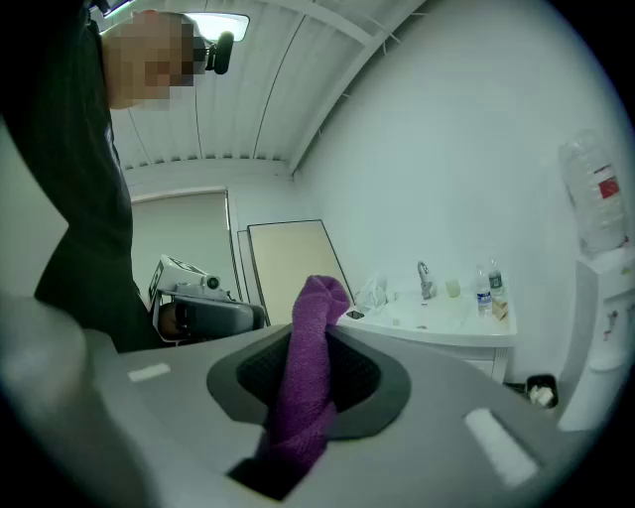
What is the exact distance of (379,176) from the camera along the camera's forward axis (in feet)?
3.694

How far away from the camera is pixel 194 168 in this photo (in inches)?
66.54

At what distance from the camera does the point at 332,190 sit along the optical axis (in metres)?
1.690

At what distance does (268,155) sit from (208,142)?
0.903 m

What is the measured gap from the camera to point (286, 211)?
210.7 centimetres

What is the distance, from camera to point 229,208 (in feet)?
5.887

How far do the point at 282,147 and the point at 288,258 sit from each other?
1722 millimetres

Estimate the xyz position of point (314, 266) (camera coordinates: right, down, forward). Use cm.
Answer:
(-3.3, 15.8, 165.1)

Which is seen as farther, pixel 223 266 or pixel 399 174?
pixel 223 266

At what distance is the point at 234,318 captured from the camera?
116mm

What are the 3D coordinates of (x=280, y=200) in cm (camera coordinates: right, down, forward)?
(-54.3, -76.0, 212.6)

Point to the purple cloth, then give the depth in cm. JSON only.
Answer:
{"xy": [308, 382], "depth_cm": 6.7}

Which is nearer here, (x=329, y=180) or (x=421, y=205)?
(x=421, y=205)

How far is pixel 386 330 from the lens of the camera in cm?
66.8

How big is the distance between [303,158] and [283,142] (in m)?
0.413

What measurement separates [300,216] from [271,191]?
58.5 centimetres

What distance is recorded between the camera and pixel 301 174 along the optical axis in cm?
231.5

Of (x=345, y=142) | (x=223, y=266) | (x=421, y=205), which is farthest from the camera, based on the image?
(x=223, y=266)

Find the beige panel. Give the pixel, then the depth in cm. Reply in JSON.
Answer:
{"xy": [292, 267], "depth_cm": 154.5}
